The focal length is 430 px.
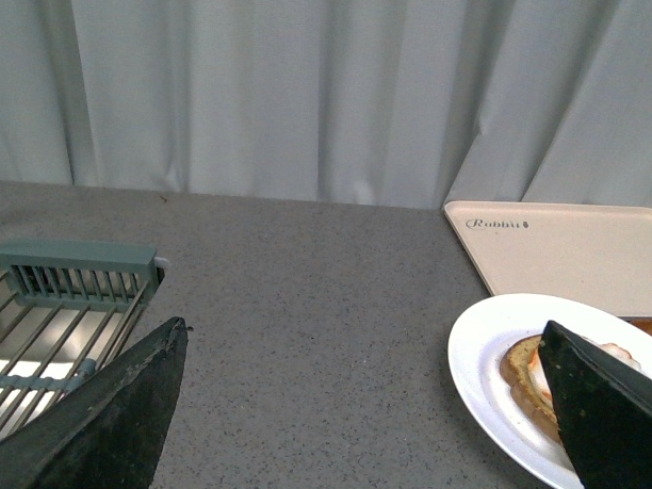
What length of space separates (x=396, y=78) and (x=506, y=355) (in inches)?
15.03

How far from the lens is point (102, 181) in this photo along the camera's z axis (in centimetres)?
67.6

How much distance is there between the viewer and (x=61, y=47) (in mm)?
583

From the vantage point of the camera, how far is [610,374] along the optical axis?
3.05 inches

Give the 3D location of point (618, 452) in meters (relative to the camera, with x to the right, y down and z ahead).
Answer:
(0.052, 0.037, 0.075)

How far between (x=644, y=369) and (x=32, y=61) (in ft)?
2.651

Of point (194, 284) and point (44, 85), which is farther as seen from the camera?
point (44, 85)

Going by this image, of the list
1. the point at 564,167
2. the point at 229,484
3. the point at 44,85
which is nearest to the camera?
the point at 229,484

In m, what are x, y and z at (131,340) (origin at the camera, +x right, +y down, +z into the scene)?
(-0.193, 0.095, 0.416)

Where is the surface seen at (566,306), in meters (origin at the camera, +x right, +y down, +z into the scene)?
(0.253, 0.065, 0.447)

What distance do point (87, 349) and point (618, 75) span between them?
74.0 centimetres

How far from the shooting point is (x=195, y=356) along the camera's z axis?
0.397 m

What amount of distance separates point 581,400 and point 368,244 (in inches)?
20.09

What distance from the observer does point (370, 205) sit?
696 millimetres

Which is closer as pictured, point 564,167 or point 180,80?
point 180,80

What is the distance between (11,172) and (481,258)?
73.6 cm

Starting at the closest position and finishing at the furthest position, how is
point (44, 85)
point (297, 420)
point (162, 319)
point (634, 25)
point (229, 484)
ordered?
point (229, 484) → point (297, 420) → point (162, 319) → point (634, 25) → point (44, 85)

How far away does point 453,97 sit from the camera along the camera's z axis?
0.599 meters

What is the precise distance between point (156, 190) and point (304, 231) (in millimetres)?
267

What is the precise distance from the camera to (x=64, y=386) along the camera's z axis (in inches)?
15.45

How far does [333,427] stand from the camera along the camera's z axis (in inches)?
13.49

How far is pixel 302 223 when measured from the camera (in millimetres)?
632
